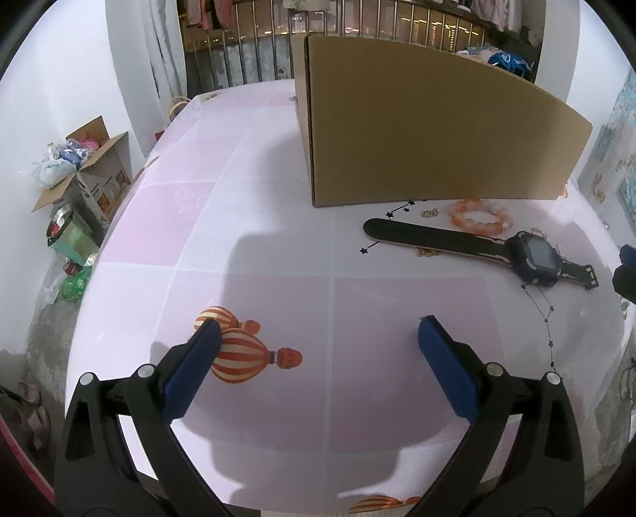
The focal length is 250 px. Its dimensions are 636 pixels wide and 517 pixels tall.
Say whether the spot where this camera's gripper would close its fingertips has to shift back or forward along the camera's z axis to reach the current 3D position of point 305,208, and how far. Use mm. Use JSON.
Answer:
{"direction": "forward", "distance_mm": 47}

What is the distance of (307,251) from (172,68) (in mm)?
1426

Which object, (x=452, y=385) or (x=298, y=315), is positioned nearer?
(x=452, y=385)

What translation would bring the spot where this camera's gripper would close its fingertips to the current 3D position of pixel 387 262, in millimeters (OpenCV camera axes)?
(43, -29, 15)

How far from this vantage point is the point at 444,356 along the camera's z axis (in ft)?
0.271

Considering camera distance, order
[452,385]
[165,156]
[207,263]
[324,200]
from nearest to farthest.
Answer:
[452,385], [207,263], [324,200], [165,156]

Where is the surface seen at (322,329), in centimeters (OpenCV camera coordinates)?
(0.2, 4.0, 12.1)

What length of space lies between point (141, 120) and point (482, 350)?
1.424 meters

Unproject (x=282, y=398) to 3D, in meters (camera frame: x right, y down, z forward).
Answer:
(-0.017, 0.069, 0.099)

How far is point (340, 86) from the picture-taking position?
4.21 inches

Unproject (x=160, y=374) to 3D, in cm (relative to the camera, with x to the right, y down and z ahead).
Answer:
(-5.5, 4.3, 6.4)

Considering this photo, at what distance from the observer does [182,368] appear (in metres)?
0.072

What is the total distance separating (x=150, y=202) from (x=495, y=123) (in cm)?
30.3

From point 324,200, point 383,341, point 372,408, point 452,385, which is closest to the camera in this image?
point 452,385

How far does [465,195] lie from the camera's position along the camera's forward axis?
0.179 m

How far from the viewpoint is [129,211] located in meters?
0.189

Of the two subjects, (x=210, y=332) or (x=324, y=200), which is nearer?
(x=210, y=332)

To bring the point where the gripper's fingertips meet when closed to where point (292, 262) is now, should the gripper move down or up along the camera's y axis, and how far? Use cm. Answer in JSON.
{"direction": "up", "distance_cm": 2.9}

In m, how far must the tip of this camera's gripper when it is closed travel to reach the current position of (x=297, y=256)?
0.040

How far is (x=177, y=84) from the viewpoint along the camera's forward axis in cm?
94.6

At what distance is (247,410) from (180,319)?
6.6cm

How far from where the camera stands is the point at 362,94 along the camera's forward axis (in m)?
0.111

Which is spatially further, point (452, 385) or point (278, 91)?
point (278, 91)

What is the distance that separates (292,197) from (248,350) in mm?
119

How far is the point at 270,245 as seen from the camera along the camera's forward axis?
0.512 feet

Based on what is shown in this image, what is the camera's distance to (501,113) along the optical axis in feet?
0.372

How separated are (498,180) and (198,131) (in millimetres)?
382
